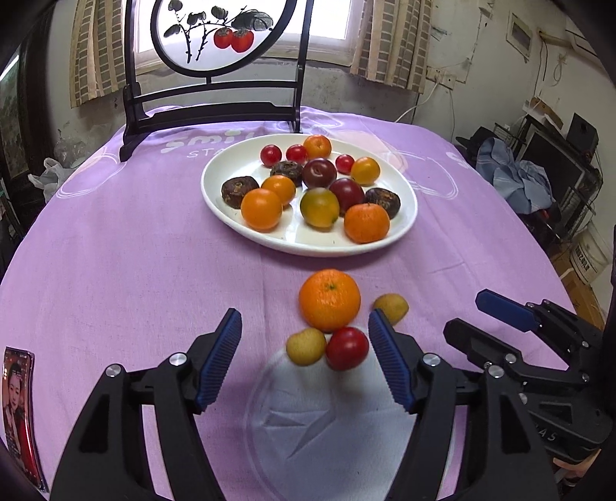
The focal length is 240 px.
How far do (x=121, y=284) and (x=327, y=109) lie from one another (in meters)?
1.09

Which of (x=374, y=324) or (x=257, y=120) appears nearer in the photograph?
(x=374, y=324)

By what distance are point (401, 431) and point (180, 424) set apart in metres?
0.15

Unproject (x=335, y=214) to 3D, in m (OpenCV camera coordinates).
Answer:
(0.030, -0.038, 0.224)

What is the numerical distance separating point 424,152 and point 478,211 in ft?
0.61

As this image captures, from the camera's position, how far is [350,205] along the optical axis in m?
0.24

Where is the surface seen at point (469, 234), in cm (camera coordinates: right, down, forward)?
(23.5, -2.7, 27.8)

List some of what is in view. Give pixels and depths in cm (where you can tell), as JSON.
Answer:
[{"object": "large round orange tangerine", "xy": [329, 300], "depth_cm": 15.5}, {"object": "printed portrait", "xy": [17, 408]}, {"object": "white oval ceramic plate", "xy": [246, 227]}, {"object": "pale yellow round fruit", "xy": [307, 345], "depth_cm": 14.7}, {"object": "small red tomato", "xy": [346, 348], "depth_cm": 14.3}]

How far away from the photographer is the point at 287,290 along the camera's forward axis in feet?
0.64

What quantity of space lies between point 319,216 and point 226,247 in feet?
0.31

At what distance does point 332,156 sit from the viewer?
0.34m

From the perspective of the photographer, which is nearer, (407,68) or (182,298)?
(182,298)

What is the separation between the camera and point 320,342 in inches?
5.92

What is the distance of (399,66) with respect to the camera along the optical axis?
661mm

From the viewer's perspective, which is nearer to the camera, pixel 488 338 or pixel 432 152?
pixel 488 338

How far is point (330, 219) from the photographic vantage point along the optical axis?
0.22 m

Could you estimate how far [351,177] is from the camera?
32.5 cm

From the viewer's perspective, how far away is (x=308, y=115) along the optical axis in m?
0.49
